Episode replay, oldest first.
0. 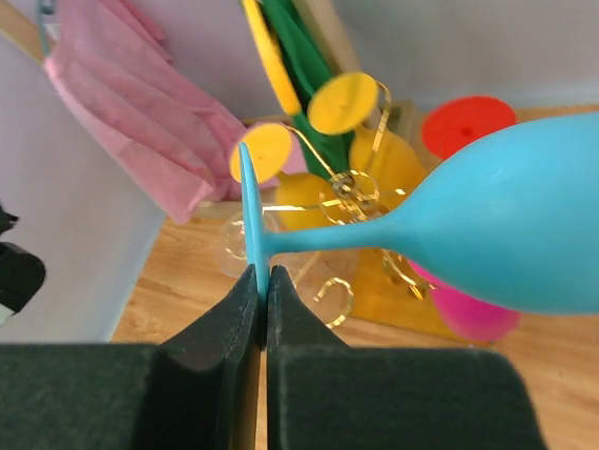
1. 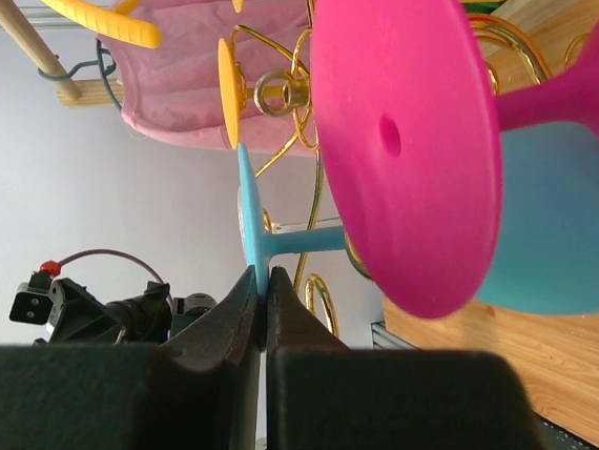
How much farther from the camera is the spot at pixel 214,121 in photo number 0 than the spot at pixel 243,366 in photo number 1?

83.5 cm.

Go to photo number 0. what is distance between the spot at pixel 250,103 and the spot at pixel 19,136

49.1 cm.

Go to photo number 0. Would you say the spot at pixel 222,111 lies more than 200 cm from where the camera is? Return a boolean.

False

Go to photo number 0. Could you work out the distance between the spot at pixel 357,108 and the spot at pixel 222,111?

59.0 cm.

